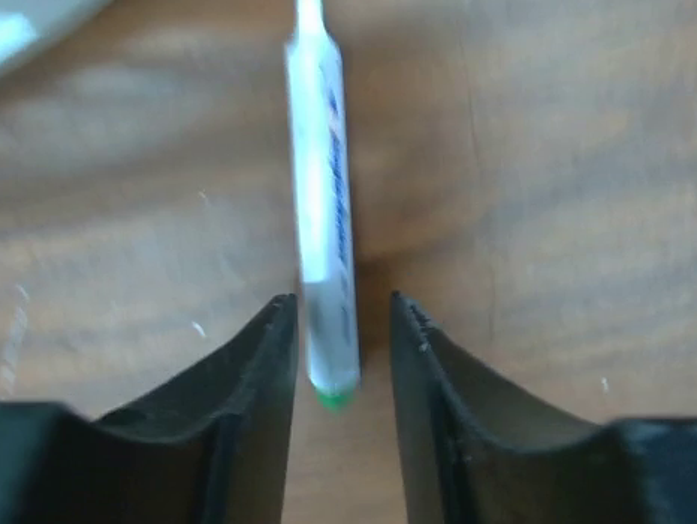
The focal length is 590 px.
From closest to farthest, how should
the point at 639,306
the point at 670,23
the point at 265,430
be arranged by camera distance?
the point at 265,430, the point at 670,23, the point at 639,306

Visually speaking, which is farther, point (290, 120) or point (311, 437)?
point (311, 437)

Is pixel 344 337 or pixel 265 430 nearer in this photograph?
pixel 265 430

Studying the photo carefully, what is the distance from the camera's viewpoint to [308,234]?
5.74 inches

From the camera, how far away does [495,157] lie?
14.5 centimetres

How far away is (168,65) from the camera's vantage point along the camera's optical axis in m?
0.144

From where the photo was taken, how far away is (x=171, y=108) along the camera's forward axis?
147 millimetres

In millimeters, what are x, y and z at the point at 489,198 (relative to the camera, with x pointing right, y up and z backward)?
(36, 16, -148)

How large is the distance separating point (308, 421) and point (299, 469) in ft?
0.054

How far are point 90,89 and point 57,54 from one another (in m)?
0.012

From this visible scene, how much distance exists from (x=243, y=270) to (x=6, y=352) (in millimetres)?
77

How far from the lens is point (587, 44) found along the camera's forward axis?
13.5 cm

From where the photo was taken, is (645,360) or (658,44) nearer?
(658,44)

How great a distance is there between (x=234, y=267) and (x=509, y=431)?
0.339 ft

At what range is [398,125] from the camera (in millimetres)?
144

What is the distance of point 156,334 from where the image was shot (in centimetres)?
16.6

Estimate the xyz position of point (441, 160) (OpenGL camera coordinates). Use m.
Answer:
(0.023, 0.025, -0.146)

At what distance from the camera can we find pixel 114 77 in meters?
0.146

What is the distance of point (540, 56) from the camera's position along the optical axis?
0.448ft

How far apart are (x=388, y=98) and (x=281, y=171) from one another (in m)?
0.032

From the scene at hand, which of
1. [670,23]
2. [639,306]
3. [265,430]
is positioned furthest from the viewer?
[639,306]

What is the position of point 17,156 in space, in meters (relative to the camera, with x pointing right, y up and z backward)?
(-0.088, 0.028, -0.154)
